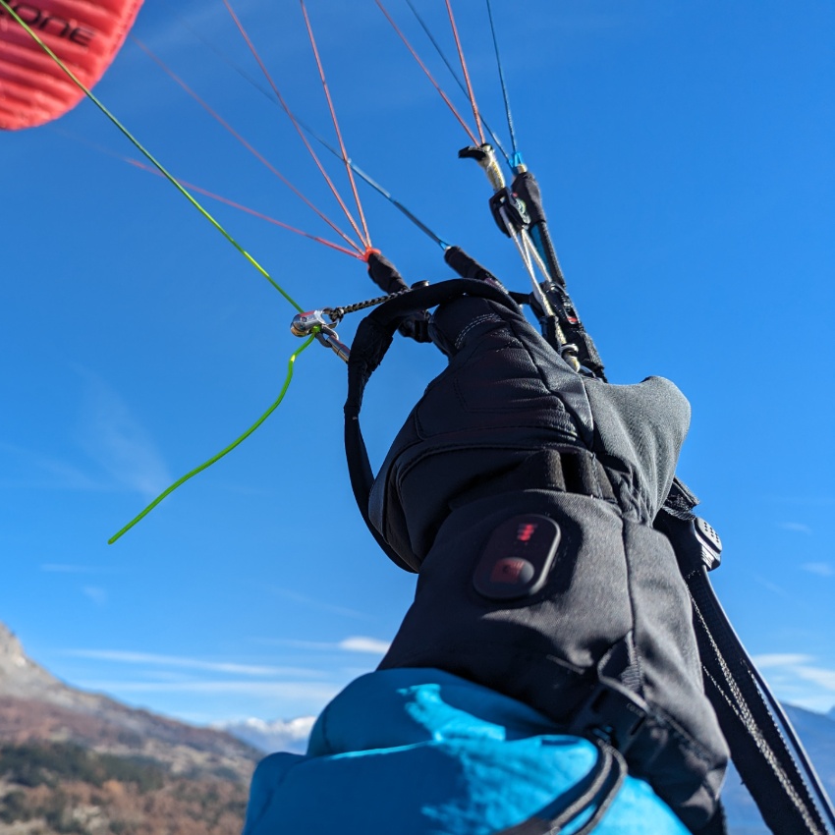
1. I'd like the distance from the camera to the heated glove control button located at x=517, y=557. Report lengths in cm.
I'd say 49.4cm.
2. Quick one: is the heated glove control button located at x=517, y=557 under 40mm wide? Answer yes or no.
yes
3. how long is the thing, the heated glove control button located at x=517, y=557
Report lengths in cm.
Maybe 4.2cm.
